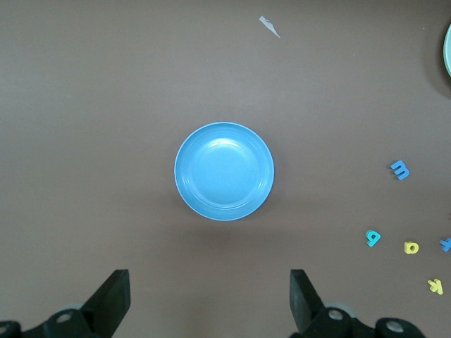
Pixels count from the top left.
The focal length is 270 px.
<question>I'd like to know the width of the blue plate at column 224, row 172. Use cm. Format: JSON</question>
<answer>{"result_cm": 19.8}</answer>
<question>What's the z-distance of the blue plate at column 224, row 172 from the camera in cm? Format: JSON</question>
<answer>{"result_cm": 56.2}</answer>
